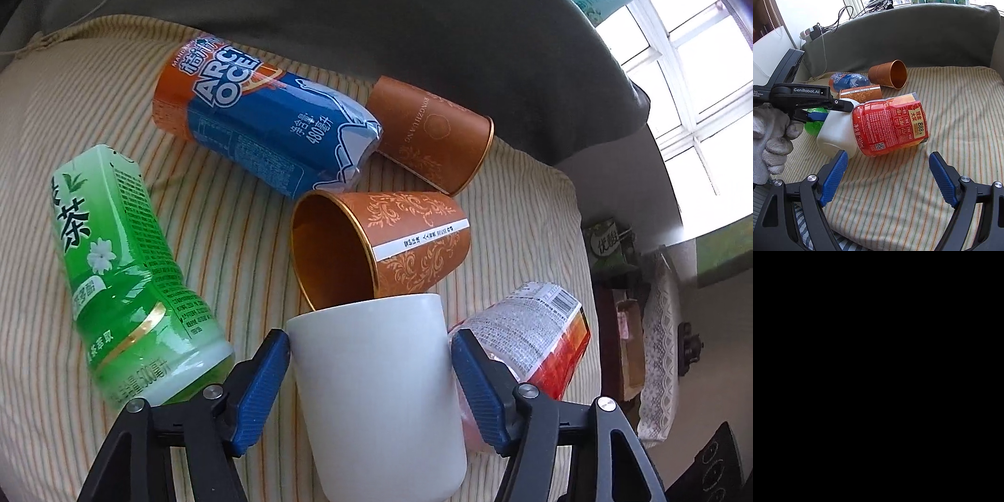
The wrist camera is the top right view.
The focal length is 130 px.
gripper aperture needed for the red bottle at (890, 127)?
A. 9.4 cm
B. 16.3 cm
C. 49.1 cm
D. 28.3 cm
A.
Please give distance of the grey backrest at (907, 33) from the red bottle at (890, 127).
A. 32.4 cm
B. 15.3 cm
A.
